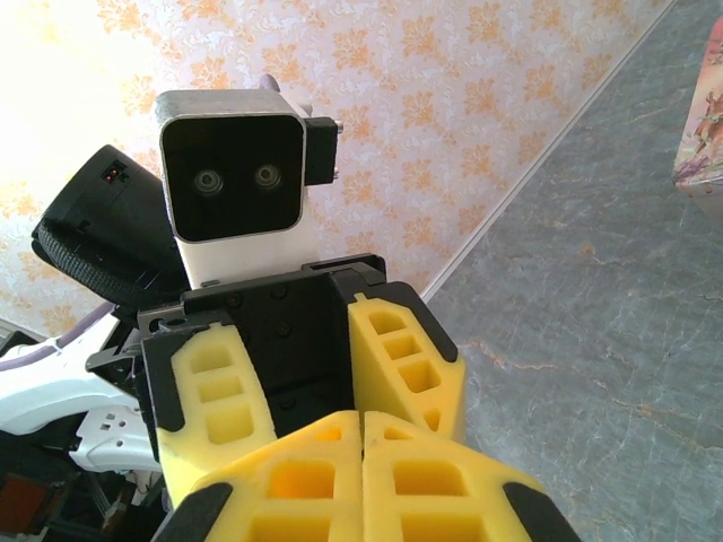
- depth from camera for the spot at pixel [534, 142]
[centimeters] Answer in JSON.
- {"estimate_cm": 68.8}
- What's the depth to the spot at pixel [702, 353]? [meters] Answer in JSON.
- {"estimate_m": 0.318}
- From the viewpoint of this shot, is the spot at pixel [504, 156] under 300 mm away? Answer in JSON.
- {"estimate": false}
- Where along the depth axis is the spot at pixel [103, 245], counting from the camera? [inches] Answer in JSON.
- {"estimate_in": 8.6}
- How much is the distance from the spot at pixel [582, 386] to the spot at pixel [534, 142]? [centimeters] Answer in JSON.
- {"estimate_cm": 43.6}
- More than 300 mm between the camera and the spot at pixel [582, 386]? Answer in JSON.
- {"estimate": true}
